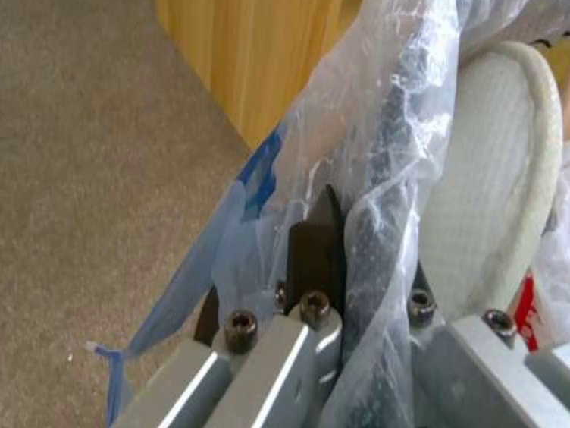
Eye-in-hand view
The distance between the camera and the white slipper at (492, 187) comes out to 13cm.
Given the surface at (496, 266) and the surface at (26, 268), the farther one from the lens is the surface at (26, 268).
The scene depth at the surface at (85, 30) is 64cm.
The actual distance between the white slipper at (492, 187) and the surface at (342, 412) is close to 8cm.
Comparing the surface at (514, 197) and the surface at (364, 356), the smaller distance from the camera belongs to the surface at (364, 356).
